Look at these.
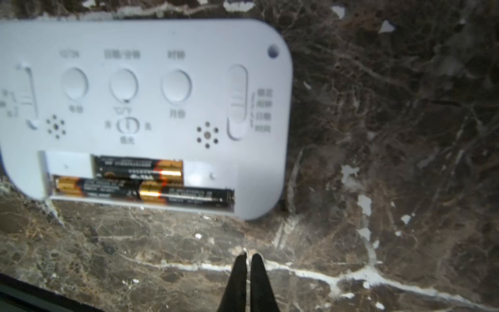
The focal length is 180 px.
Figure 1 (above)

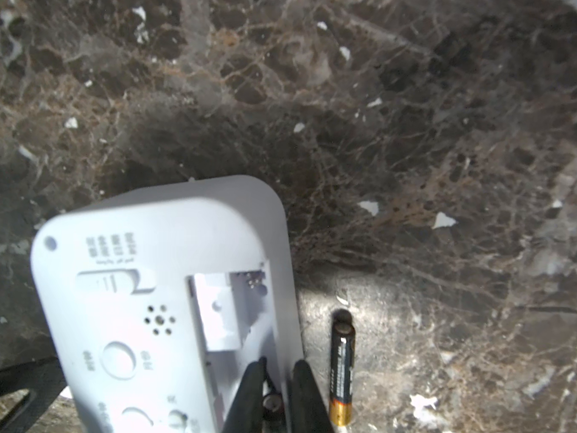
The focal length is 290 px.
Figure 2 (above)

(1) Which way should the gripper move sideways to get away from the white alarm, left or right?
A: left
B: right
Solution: B: right
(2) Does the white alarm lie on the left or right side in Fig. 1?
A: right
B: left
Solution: B: left
